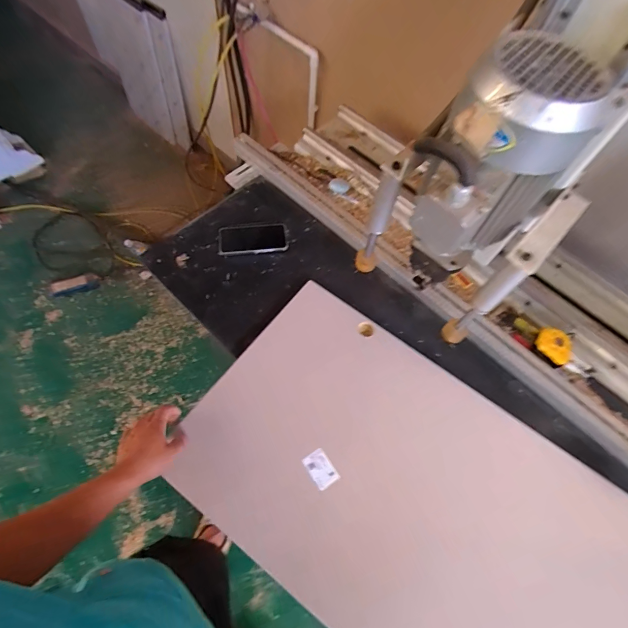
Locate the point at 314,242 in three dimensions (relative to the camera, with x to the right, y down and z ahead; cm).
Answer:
(0.1, -16.9, 88.5)

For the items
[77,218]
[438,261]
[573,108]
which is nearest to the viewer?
[573,108]

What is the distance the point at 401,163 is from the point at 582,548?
2.431 feet

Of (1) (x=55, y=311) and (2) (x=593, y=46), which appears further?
(1) (x=55, y=311)

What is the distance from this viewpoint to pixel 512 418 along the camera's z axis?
71.5 cm

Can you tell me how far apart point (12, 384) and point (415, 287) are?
154.5cm

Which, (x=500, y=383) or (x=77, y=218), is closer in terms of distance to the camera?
(x=500, y=383)

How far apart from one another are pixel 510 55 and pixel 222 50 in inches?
37.96

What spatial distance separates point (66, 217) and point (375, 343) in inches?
65.13

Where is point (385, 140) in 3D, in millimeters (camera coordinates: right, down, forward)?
(219, -532, 1159)

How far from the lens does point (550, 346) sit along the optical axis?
73.8 cm

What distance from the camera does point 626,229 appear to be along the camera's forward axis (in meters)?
0.856

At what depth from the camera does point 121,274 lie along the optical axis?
1670mm

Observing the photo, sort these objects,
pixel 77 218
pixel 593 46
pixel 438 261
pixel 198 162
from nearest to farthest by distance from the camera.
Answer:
pixel 593 46 → pixel 438 261 → pixel 77 218 → pixel 198 162

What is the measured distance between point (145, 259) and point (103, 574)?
1.878 feet

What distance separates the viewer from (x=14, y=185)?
174.1cm

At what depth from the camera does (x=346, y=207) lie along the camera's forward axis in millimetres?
910

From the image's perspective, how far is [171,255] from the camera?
83.1 cm

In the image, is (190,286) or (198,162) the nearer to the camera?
(190,286)

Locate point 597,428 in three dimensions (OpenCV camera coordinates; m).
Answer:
(0.540, 0.218, 0.718)

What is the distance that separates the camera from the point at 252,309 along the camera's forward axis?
2.597ft

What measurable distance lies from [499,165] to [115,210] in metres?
1.885

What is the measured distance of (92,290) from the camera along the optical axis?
161.3 cm
